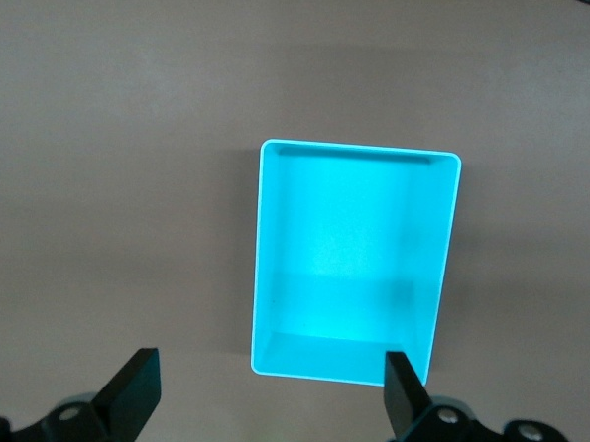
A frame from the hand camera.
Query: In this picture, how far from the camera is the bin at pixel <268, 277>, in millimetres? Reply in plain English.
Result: Seen from the camera, the bin at pixel <268, 277> lies at a depth of 544mm.
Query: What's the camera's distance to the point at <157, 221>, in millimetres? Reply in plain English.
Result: The range from the camera to the point at <157, 221> is 566mm.
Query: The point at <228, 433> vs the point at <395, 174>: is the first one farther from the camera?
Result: yes
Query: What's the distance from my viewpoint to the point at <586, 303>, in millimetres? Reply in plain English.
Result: The depth of the point at <586, 303> is 536mm.
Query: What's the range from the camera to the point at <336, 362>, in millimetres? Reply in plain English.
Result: The depth at the point at <336, 362> is 537mm.
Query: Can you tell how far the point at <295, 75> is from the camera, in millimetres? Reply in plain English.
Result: In this image, the depth of the point at <295, 75> is roughly 505mm.
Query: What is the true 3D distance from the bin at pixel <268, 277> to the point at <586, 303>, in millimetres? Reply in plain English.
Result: A straight line from the bin at pixel <268, 277> to the point at <586, 303> would be 455mm long.
